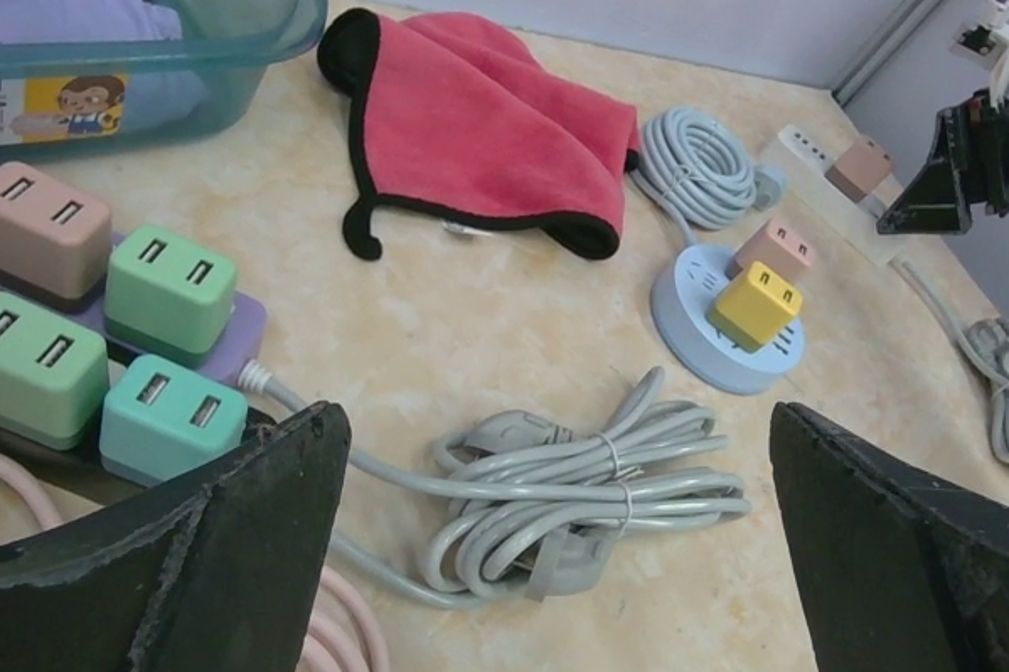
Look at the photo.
true width of the yellow plug at x=755, y=309: 5 centimeters.
nearer to lens (the yellow plug at x=755, y=309 / the white power strip at x=789, y=150): The yellow plug.
Euclidean the yellow plug at x=755, y=309–the white power strip at x=789, y=150: 29 centimeters.
